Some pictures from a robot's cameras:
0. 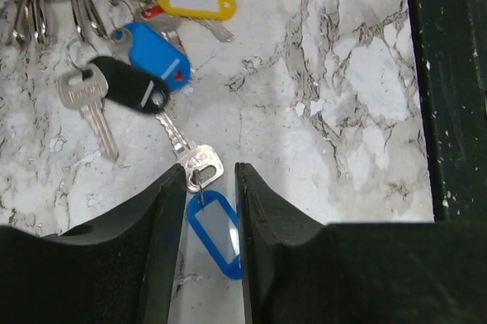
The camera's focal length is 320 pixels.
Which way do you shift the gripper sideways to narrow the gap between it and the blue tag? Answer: left
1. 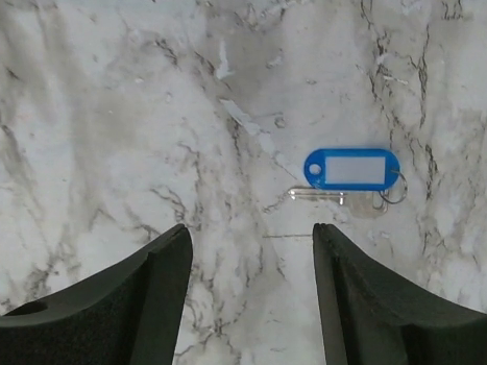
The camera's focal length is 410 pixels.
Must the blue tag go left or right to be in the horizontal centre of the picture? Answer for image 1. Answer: left
